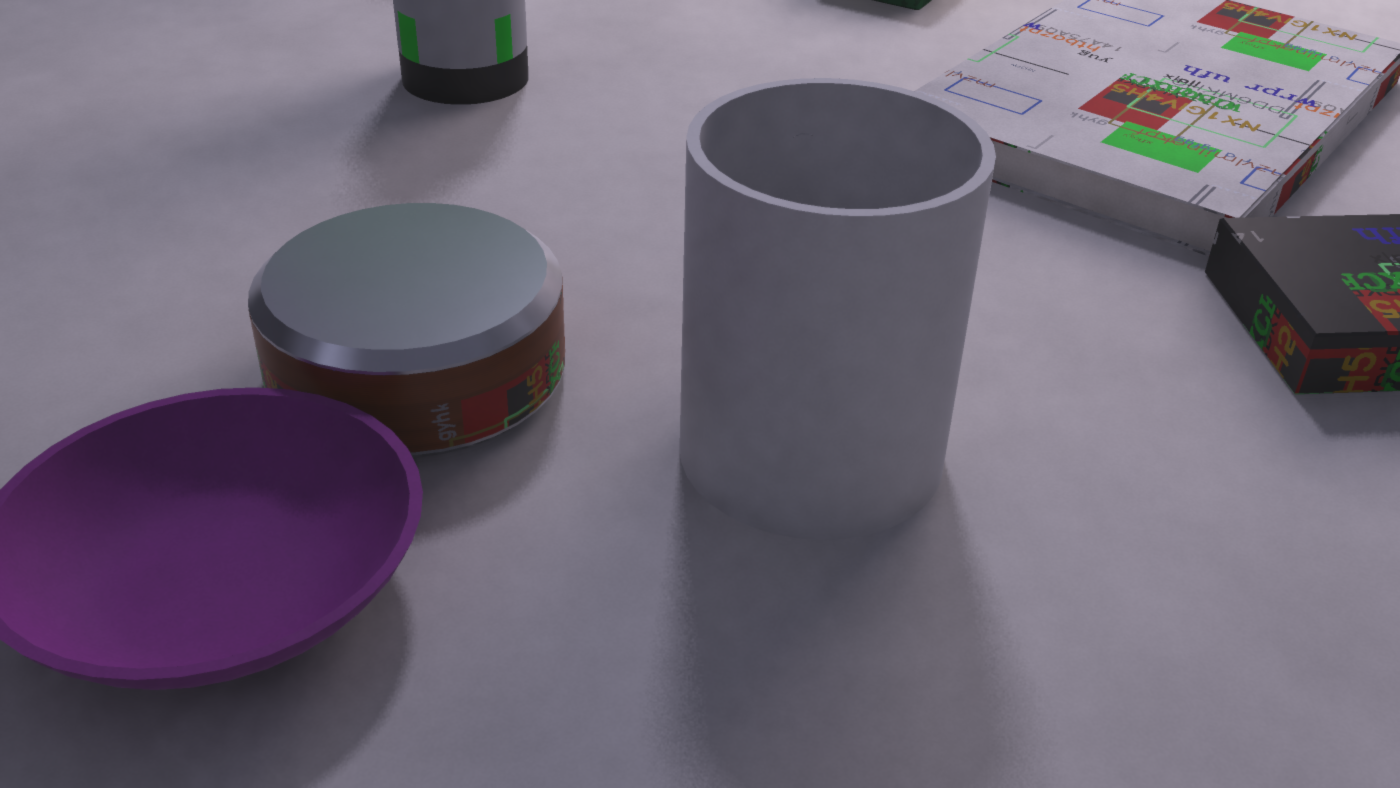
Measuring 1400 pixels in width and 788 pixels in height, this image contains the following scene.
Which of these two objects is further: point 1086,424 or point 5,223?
point 5,223

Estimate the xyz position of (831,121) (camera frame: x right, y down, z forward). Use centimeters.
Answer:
(3.4, -7.0, 35.3)

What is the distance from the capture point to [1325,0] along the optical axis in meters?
0.666

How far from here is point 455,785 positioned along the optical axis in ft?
0.928

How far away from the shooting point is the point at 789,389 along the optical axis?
0.320m

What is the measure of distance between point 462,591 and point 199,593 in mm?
60

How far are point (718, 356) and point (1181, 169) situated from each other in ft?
0.766

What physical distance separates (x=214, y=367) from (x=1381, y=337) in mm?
334

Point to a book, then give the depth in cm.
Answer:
(1168,108), 52.0 cm

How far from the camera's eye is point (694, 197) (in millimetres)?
315

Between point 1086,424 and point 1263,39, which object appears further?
point 1263,39

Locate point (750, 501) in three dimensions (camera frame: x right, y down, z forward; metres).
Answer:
(0.013, 0.027, 0.345)

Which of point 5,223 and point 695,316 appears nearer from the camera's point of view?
point 695,316

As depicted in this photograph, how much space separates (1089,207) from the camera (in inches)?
19.16

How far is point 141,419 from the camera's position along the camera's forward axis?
34.4cm

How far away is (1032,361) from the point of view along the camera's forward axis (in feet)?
1.352

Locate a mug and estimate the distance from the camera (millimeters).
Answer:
(826, 300), 304 millimeters

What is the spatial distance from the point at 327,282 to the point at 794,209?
14.4 cm

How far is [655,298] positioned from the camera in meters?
0.435
